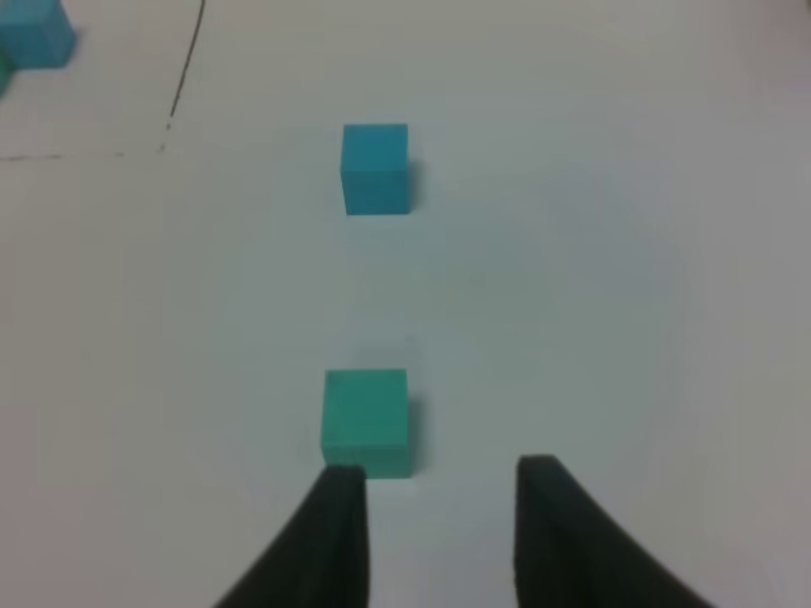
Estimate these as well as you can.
Please work out how wide the teal block at (x=365, y=422) is. I need it in cm. 4.1
What's the straight distance from the teal block at (x=365, y=422) over to the blue block at (x=376, y=169)? I need it in cm. 16.8
